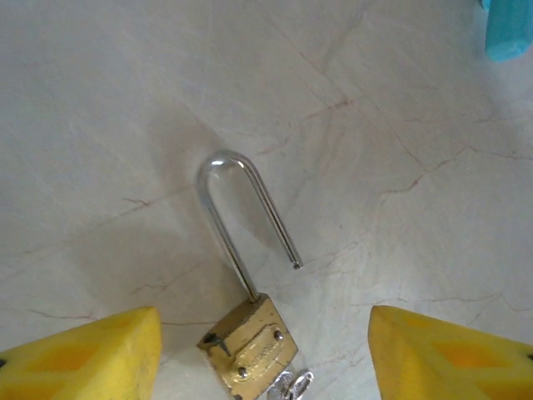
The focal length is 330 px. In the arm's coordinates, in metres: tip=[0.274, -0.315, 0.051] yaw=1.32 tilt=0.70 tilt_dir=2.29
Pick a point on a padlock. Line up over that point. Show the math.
Padlock: pixel (249, 346)
Going straight down, the gripper lands at: (232, 306)
Offset right in the picture ≈ 0.003 m
Offset up in the picture ≈ -0.012 m
Picture right, in the arm's axes = (cos(yaw), sin(yaw)) = (cos(1.32), sin(1.32)) = (0.248, 0.969)
Picture up, in the arm's axes = (-sin(yaw), cos(yaw)) = (-0.969, 0.248)
Move = offset right × picture right + offset up × picture up = 0.003 × (0.248, 0.969) + (-0.012) × (-0.969, 0.248) = (0.012, 0.000) m
Goal = tip + move = (0.274, -0.315) + (0.012, 0.000) = (0.286, -0.315) m
Distance to move = √(0.012² + 0.000²) = 0.012 m
Lined up before the move (within 0.02 m)? 0.012 < 0.02, so yes
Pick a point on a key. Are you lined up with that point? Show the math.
Key: pixel (290, 387)
Going straight down, the gripper lands at: (232, 306)
Offset right in the picture ≈ 0.025 m
Offset up in the picture ≈ -0.035 m
Picture right, in the arm's axes = (cos(yaw), sin(yaw)) = (cos(1.32), sin(1.32)) = (0.248, 0.969)
Picture up, in the arm's axes = (-sin(yaw), cos(yaw)) = (-0.969, 0.248)
Move = offset right × picture right + offset up × picture up = 0.025 × (0.248, 0.969) + (-0.035) × (-0.969, 0.248) = (0.040, 0.016) m
Goal = tip + move = (0.274, -0.315) + (0.040, 0.016) = (0.314, -0.299) m
Distance to move = √(0.040² + 0.016²) = 0.043 m
Lined up (within 0.02 m)? 0.043 ≥ 0.02, so no
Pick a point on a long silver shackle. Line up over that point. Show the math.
Long silver shackle: pixel (271, 211)
Going straight down, the gripper lands at: (232, 306)
Offset right in the picture ≈ 0.017 m
Offset up in the picture ≈ 0.035 m
Picture right, in the arm's axes = (cos(yaw), sin(yaw)) = (cos(1.32), sin(1.32)) = (0.248, 0.969)
Picture up, in the arm's axes = (-sin(yaw), cos(yaw)) = (-0.969, 0.248)
Move = offset right × picture right + offset up × picture up = 0.017 × (0.248, 0.969) + 0.035 × (-0.969, 0.248) = (-0.030, 0.025) m
Goal = tip + move = (0.274, -0.315) + (-0.030, 0.025) = (0.244, -0.290) m
Distance to move = √((-0.030)² + 0.025²) = 0.039 m
Lined up before the move (within 0.02 m)? 0.039 ≥ 0.02, so no
